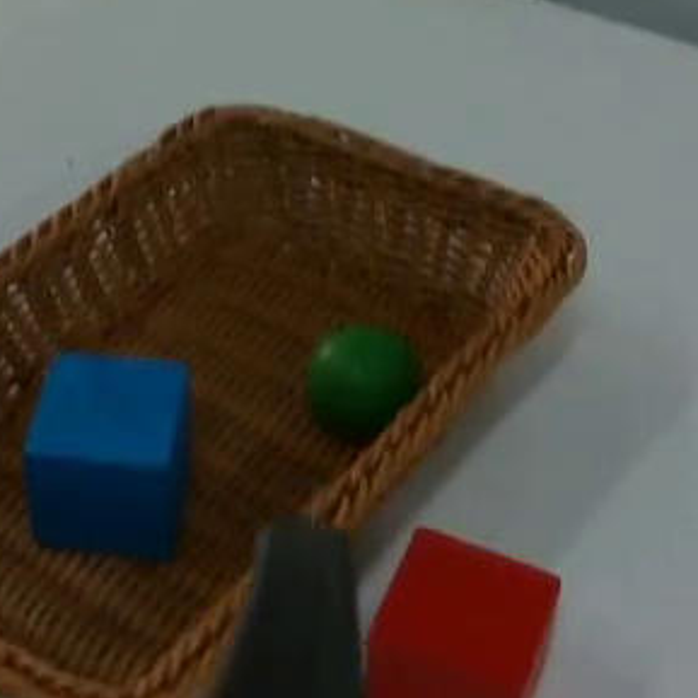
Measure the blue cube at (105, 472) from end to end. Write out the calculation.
True span ≈ 6.8 cm
Edges: (99, 552), (114, 359)
Span in the image = sqrt((114 - 99)^2 + (552 - 359)^2) = 194 px
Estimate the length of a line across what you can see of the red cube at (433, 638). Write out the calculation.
True span ≈ 5.1 cm
Edges: (375, 617), (536, 675)
Span in the image = sqrt((536 - 375)^2 + (675 - 617)^2) = 171 px
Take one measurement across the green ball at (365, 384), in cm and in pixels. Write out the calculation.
True span ≈ 4.0 cm
Edges: (307, 384), (416, 384)
Span in the image = 416 - 307 = 109 px
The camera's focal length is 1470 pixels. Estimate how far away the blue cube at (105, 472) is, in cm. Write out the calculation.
Distance = focal length * true span / span in the image = 1470 * 6.8 / 194 = 51.5 cm
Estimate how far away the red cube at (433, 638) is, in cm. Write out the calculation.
Distance = focal length * true span / span in the image = 1470 * 5.1 / 171 = 43.8 cm
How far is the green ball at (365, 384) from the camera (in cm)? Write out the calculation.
Distance = focal length * true span / span in the image = 1470 * 4.0 / 109 = 53.9 cm
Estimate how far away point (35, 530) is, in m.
0.523
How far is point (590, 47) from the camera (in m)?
0.811
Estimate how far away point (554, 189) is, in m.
0.712
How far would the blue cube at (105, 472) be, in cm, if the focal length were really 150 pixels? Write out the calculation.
Distance = focal length * true span / span in the image = 150 * 6.8 / 194 = 5.3 cm
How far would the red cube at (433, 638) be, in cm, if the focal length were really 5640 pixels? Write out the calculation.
Distance = focal length * true span / span in the image = 5640 * 5.1 / 171 = 168.2 cm
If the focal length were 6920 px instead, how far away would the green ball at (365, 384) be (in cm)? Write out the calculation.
Distance = focal length * true span / span in the image = 6920 * 4.0 / 109 = 253.9 cm
